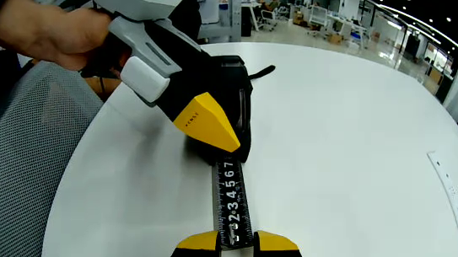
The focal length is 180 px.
Before I do anything, I need to know how wide the tape measure at (234,230) is. Roughly is fine. Reply in plain English. Answer: The tape measure at (234,230) has a width of 22 mm.
What's the z-distance of the tape measure at (234,230) from the camera? Roughly is fine. Reply in plain English. Answer: The depth at the tape measure at (234,230) is 110 mm.
